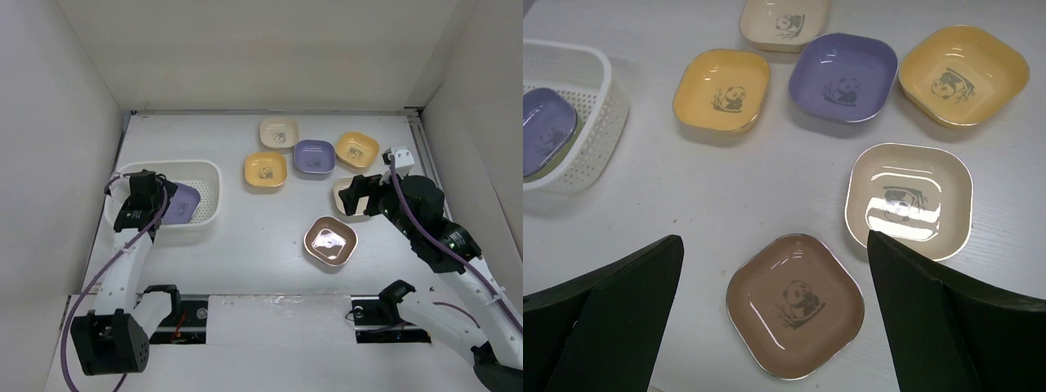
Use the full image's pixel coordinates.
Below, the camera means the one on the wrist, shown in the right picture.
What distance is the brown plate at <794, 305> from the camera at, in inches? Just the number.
16
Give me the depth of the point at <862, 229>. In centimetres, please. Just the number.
42
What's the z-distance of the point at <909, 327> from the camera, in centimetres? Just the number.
10
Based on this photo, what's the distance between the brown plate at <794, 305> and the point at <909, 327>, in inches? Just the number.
12
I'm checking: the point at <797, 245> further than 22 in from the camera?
nope
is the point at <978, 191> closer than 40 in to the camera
yep
